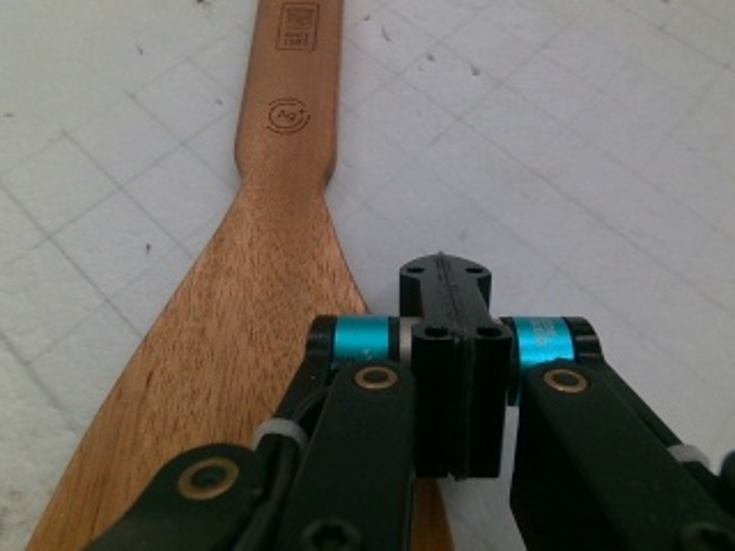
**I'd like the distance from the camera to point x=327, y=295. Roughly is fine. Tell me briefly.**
The camera is 4 in from point x=327, y=295.

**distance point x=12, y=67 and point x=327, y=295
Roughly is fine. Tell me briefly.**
Just about 5 in.

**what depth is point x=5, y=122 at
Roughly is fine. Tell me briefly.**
Roughly 5 in.

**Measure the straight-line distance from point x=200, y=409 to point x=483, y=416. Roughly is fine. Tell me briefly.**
~2 in

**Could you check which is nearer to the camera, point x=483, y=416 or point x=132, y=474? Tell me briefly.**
point x=483, y=416

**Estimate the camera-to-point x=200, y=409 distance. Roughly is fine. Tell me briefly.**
Close to 4 in.

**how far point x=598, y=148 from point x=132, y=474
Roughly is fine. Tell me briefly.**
Roughly 5 in in a straight line.

